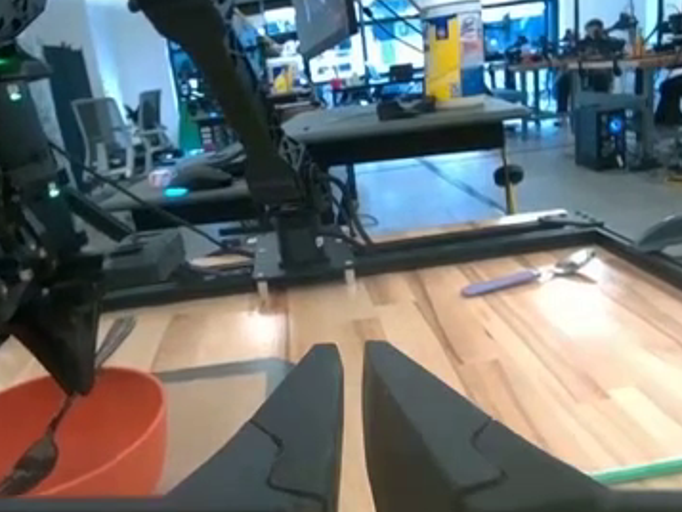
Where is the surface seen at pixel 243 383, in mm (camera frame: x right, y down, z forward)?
(-87, 112, 542)

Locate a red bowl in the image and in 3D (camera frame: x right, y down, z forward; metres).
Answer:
[117, 426], at (-0.153, 0.117, 0.413)

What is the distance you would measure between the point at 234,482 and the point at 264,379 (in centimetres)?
49.3

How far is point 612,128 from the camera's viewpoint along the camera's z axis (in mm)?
5024

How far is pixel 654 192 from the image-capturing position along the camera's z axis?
4312 mm

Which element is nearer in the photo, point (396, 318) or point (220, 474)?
point (220, 474)

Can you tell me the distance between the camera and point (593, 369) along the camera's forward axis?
499 mm

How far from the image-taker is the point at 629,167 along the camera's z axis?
5049mm

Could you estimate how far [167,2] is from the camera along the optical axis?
20.79 inches

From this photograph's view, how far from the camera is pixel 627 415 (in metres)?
0.435

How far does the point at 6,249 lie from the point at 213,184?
33.37 inches

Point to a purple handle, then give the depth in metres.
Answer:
(530,274), 0.712 metres

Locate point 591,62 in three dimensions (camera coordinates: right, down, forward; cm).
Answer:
(190.1, -147.9, 485.8)

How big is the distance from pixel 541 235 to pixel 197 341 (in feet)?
1.472

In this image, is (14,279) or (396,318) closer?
(14,279)

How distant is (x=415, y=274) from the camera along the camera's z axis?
76.1 cm

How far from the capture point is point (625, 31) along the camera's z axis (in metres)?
4.943

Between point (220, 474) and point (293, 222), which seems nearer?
point (220, 474)

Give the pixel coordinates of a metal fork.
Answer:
[39,461]

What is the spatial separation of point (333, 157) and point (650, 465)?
78.9cm
